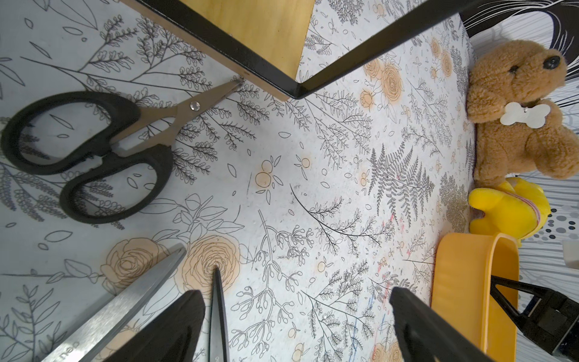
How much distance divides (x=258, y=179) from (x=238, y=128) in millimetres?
37

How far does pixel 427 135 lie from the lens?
0.298m

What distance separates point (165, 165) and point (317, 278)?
5.78 inches

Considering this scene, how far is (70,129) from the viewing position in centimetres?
9.8

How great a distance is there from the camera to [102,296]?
104mm

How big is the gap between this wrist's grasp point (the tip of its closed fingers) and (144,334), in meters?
0.057

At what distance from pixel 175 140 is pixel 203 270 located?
0.255 feet

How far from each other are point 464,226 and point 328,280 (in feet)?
1.116

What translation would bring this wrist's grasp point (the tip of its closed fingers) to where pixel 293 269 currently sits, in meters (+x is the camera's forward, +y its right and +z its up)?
(0.074, 0.001, -0.018)

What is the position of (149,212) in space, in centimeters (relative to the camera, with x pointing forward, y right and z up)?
(11.5, -8.1, -1.6)

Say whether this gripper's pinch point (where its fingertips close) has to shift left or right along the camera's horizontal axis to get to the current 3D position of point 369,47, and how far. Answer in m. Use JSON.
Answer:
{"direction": "right", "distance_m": 0.038}

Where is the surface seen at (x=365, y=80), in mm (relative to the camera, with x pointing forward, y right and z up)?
(221, 79, 103)

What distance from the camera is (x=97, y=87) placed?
0.103 meters

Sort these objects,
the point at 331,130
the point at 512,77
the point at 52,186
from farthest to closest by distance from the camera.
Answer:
1. the point at 512,77
2. the point at 331,130
3. the point at 52,186

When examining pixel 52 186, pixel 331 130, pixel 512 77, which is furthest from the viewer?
pixel 512 77

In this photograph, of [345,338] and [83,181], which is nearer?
[83,181]

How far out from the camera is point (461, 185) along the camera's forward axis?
14.48 inches

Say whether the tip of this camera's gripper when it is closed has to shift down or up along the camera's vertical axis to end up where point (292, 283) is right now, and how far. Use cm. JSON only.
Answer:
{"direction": "down", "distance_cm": 2.7}

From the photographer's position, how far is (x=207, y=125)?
0.132 m

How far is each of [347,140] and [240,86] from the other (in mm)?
113

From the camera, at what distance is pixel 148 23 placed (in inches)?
4.52

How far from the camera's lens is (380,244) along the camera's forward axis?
23.5 cm

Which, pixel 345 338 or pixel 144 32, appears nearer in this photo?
pixel 144 32

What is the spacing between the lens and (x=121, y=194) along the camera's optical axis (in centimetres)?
10.8

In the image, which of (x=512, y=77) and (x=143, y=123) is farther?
(x=512, y=77)

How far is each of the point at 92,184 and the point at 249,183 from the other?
0.273ft

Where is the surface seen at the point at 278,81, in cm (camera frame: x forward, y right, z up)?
(14.6, -1.0, 6.7)
